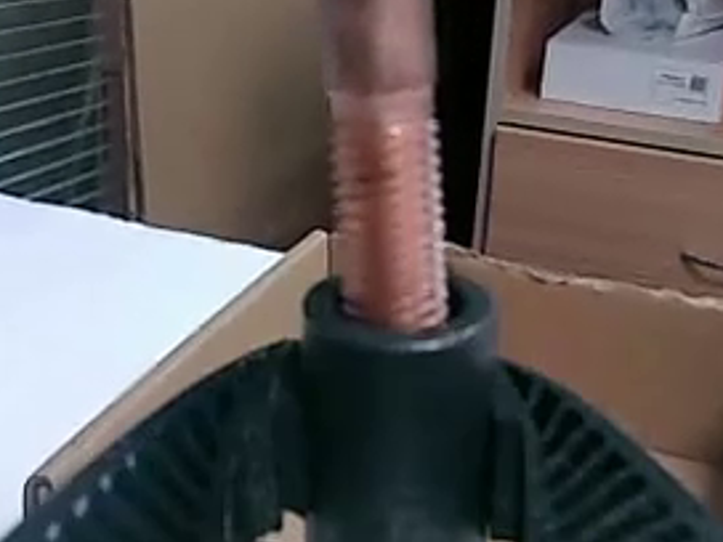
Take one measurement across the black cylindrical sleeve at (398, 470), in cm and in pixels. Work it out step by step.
Actual span ≈ 1.8 cm
Endpoints: (310, 471), (489, 469)
Apparent span = √((489 - 310)² + (471 - 469)²) = 179 px
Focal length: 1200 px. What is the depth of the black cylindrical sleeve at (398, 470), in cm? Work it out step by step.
Depth = focal length × actual span / apparent span = 1200 × 1.8 / 179 = 12.1 cm
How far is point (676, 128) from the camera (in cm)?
96.5
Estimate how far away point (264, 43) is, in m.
1.076
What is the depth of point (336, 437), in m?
0.120
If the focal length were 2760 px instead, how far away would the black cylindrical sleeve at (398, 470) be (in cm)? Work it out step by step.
Depth = focal length × actual span / apparent span = 2760 × 1.8 / 179 = 27.8 cm
